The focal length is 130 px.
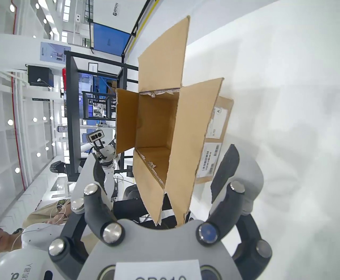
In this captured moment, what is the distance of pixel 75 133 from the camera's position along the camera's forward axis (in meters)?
0.877

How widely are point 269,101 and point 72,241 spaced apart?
0.345 meters

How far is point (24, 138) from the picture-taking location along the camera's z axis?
11.964ft

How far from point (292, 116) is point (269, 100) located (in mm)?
54

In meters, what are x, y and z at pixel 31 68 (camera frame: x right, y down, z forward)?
(-2.946, -1.564, 2.531)

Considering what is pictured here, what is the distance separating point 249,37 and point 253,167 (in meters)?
0.355

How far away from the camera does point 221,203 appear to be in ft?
0.223

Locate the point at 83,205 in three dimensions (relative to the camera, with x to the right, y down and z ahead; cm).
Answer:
(-5.0, 3.9, 7.5)

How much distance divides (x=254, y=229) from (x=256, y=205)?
0.268 meters

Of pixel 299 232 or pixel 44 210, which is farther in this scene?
pixel 44 210

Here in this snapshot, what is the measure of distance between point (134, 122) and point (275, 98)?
434 millimetres

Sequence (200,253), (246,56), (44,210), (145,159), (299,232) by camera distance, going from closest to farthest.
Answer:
(200,253)
(299,232)
(246,56)
(145,159)
(44,210)

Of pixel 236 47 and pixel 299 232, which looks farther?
pixel 236 47

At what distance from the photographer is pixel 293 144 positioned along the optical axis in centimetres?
21.7

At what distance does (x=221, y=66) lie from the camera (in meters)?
0.354

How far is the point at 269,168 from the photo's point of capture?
0.833 ft

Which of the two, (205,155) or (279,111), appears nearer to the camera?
(279,111)

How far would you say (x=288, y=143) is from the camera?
22.6 centimetres

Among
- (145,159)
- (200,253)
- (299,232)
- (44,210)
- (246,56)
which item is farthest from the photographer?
(44,210)

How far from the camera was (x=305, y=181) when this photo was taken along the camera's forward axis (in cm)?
20.2

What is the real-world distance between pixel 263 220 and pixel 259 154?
0.139 meters

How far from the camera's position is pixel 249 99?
0.946ft

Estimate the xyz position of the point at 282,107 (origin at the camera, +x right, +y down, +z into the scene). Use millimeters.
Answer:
(219, -62, 232)
